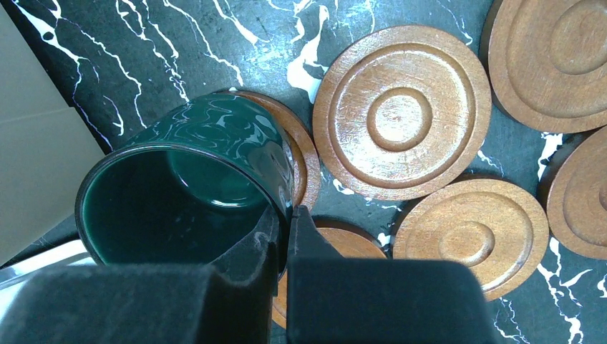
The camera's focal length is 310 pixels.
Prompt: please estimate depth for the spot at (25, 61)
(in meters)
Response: The spot at (25, 61) lies at roughly 0.177 m from the camera.

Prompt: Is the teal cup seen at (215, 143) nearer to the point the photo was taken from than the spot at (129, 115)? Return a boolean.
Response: true

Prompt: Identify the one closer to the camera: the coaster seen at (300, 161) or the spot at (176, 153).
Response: Between the coaster seen at (300, 161) and the spot at (176, 153), the one closer to the camera is the spot at (176, 153).

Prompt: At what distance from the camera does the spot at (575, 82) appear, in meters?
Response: The camera sees the spot at (575, 82) at a depth of 0.182 m.

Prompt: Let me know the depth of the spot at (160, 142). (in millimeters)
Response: From the lens, the spot at (160, 142) is about 109 mm away.

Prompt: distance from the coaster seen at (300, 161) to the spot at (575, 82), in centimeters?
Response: The straight-line distance between the coaster seen at (300, 161) and the spot at (575, 82) is 17.1 cm.

